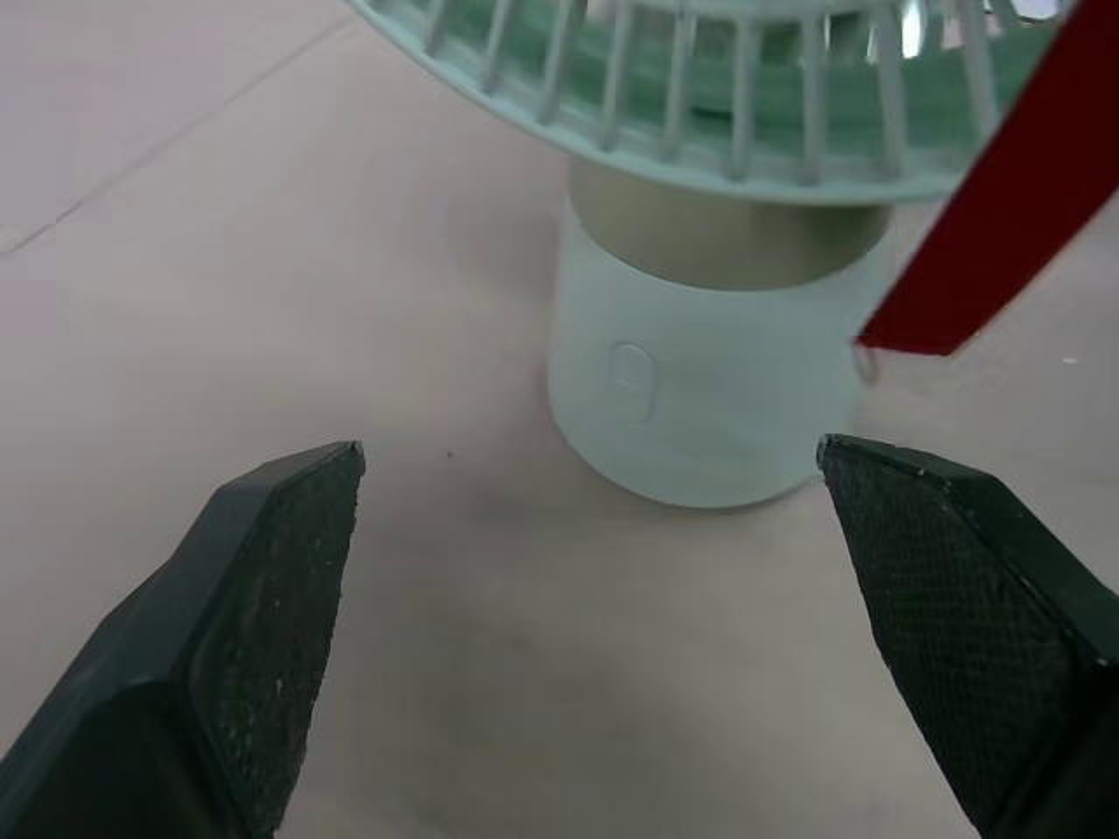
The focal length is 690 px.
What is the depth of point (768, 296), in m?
0.126
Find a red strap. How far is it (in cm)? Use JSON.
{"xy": [1046, 170], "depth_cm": 7.0}
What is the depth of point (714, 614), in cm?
14.4
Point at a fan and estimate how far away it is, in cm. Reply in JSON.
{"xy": [743, 138], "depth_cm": 8.5}
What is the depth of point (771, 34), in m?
0.084
